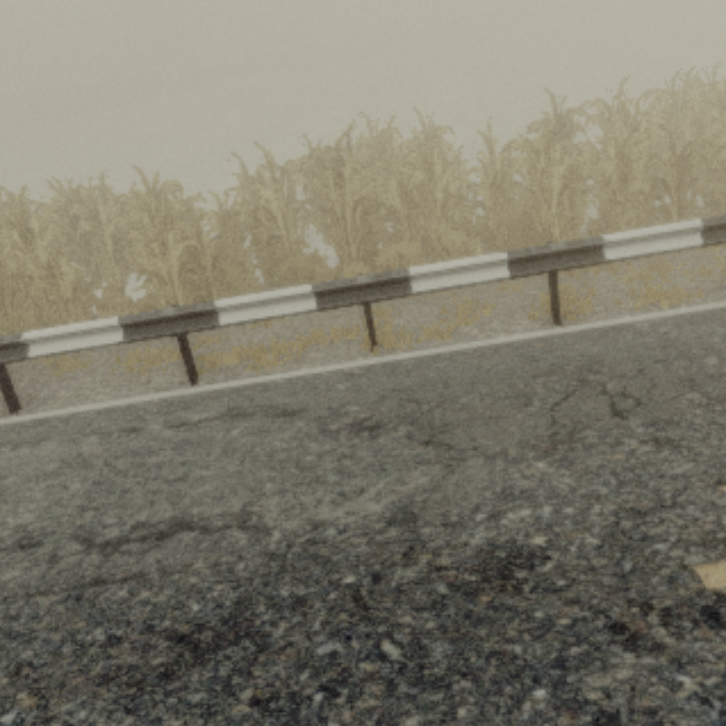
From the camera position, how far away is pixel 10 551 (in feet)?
18.4

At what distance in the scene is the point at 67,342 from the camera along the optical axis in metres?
7.70

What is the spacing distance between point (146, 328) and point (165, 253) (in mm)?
1991

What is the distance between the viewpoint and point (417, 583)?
4.53m

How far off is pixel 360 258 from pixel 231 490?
5291 millimetres

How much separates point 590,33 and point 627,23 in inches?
157

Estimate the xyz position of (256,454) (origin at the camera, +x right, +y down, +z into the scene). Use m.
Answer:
(-0.88, 0.73, 6.24)

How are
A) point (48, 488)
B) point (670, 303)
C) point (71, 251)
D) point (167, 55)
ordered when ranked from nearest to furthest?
point (48, 488) → point (670, 303) → point (71, 251) → point (167, 55)

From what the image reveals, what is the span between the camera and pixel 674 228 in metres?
7.14

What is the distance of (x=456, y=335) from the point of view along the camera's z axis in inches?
318

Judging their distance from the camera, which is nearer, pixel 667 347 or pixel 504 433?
pixel 504 433

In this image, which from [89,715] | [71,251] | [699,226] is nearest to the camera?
[89,715]

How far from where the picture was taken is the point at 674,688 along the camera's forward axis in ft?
11.9

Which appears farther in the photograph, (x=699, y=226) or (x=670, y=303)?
(x=670, y=303)

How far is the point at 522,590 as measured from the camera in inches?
170

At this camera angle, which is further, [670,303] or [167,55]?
[167,55]

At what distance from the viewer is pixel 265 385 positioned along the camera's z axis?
24.6ft

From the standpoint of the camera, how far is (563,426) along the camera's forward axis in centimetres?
575

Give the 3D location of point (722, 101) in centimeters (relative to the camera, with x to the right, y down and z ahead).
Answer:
(548, -399, 1053)
